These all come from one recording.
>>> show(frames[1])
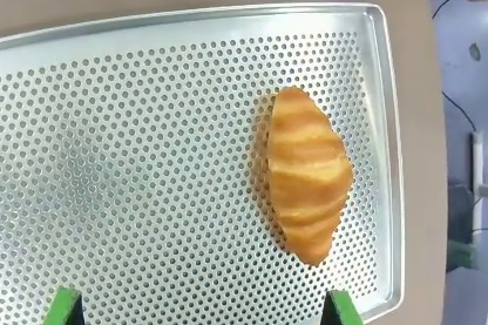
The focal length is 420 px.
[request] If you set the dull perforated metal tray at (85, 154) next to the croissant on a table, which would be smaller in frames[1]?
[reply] croissant
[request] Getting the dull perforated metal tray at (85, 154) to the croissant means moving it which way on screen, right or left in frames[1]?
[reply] right
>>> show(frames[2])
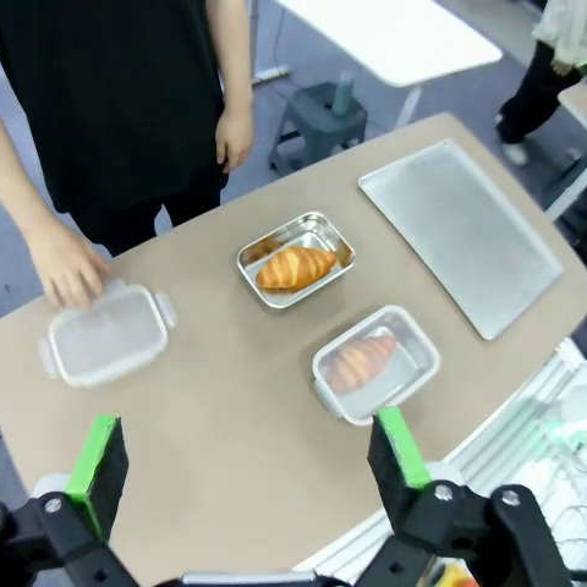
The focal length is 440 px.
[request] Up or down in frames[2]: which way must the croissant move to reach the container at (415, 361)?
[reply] down
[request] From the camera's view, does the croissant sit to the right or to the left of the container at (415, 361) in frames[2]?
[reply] left
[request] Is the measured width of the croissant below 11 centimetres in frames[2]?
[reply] Yes
